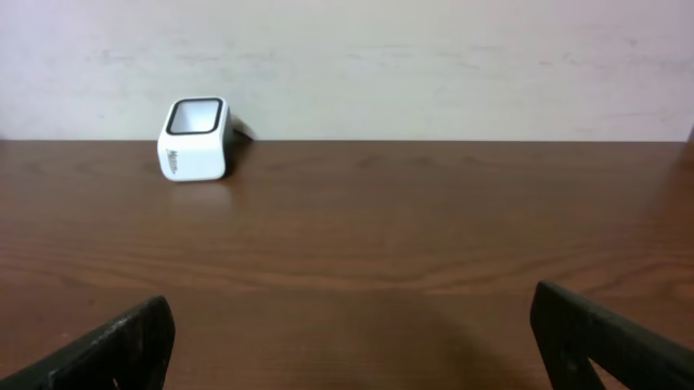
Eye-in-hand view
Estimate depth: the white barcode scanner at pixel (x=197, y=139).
Around 471 millimeters.
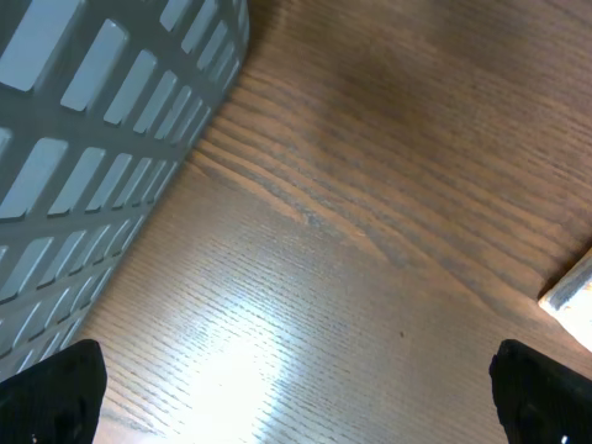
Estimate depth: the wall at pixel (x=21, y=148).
Around 113 millimeters.
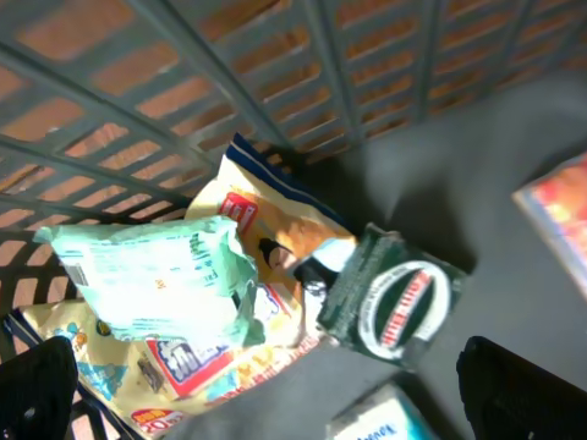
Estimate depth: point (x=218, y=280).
Around 170 millimeters.
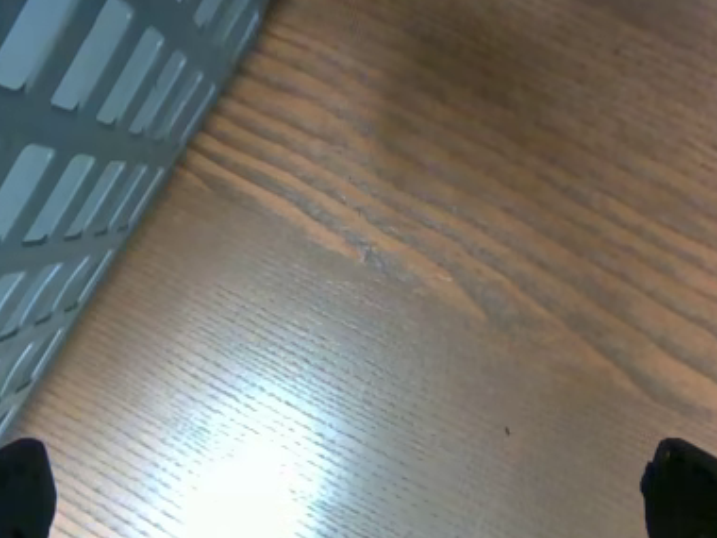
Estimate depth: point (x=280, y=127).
Around 277 millimeters.
